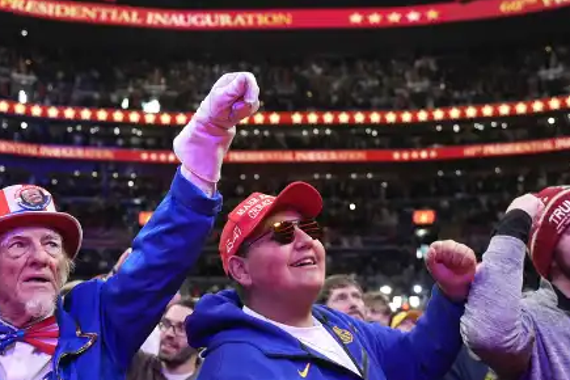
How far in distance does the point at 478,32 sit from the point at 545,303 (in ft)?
95.0

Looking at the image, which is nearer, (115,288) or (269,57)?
(115,288)

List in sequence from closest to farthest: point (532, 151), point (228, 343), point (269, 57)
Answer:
point (228, 343), point (532, 151), point (269, 57)

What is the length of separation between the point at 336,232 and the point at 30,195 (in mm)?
24004

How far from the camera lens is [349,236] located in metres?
25.8

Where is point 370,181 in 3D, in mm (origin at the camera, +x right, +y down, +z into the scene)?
(3342, -330, 28622)

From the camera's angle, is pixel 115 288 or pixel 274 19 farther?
pixel 274 19

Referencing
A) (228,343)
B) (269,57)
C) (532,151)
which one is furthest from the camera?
(269,57)

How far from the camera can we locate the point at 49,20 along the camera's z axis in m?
28.0

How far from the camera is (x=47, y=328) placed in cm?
216

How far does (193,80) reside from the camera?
2945 cm

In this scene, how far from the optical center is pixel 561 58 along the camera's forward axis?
28344 millimetres

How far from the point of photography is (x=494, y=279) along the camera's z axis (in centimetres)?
225

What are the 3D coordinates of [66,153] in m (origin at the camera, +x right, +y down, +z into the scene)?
(-7.78, -1.28, 25.77)

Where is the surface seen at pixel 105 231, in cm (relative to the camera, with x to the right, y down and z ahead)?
(-597, 137, 2407)

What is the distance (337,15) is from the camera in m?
29.4

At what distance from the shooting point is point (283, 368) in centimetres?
197

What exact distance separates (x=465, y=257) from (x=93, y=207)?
928 inches

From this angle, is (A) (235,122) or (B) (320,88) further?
(B) (320,88)

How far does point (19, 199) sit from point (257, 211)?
76 cm

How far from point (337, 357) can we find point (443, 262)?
1.51 feet

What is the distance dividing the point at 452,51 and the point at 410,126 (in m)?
4.39

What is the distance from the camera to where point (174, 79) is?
29.8m
